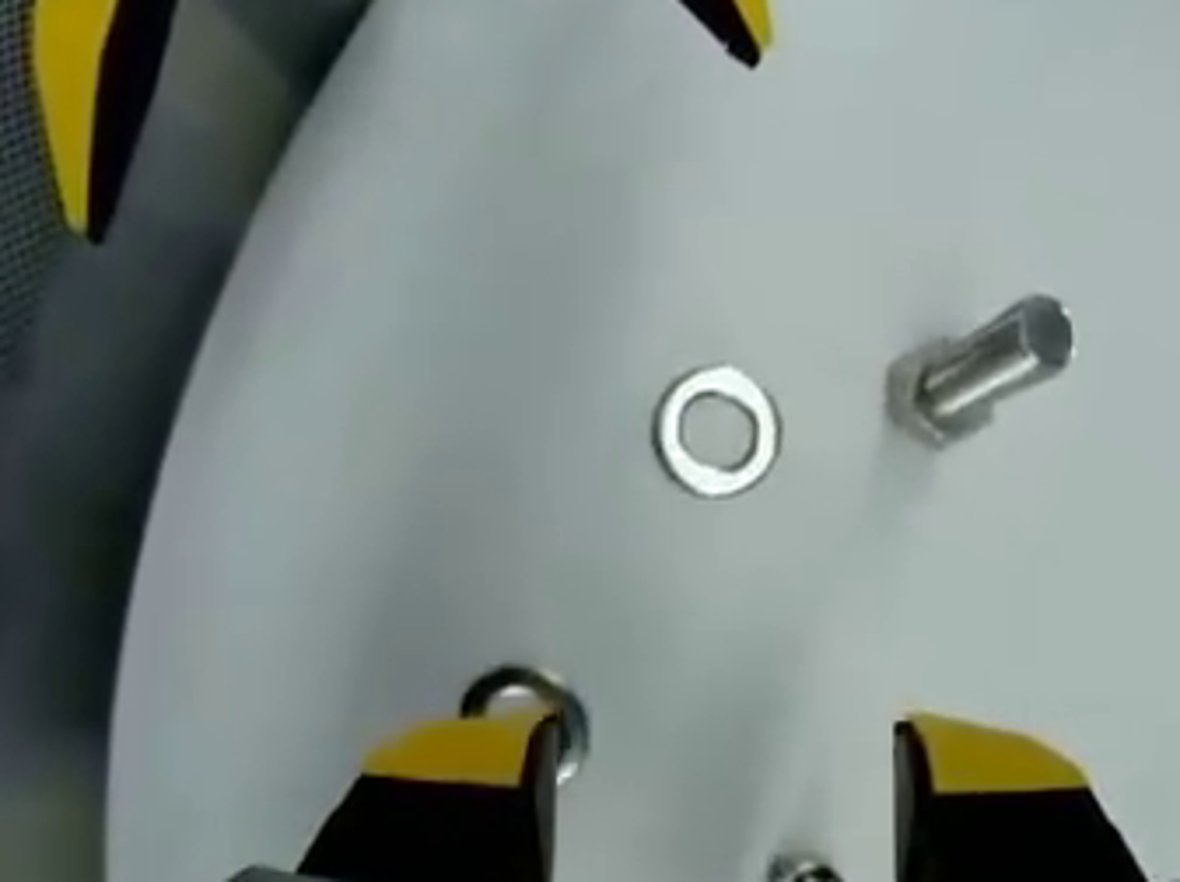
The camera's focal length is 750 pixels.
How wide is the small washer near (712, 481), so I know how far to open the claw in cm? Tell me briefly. Probably around 3.5 centimeters.
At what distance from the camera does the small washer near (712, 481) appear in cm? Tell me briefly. 20.2 centimeters, roughly.
